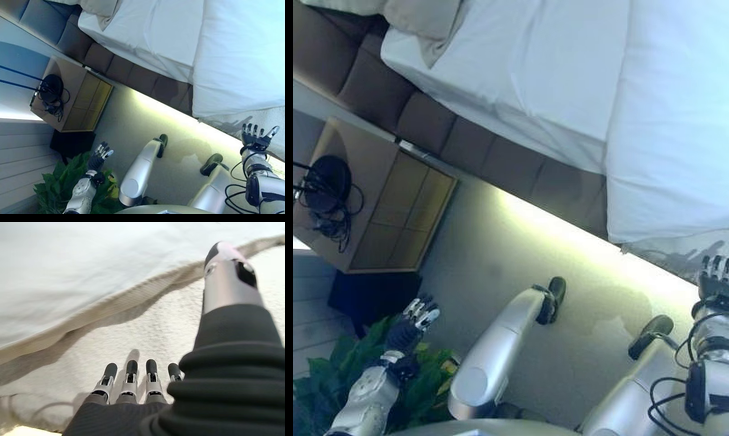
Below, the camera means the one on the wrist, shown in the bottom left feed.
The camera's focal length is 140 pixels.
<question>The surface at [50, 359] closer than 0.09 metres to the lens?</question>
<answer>Nope.</answer>
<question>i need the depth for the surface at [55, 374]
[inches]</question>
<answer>7.5 inches.</answer>
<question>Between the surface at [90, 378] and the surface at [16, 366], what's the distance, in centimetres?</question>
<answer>10.3 centimetres.</answer>
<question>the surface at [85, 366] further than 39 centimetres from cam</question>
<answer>Nope.</answer>
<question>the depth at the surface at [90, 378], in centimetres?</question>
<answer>18.7 centimetres.</answer>
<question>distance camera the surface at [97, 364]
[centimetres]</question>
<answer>18.6 centimetres.</answer>
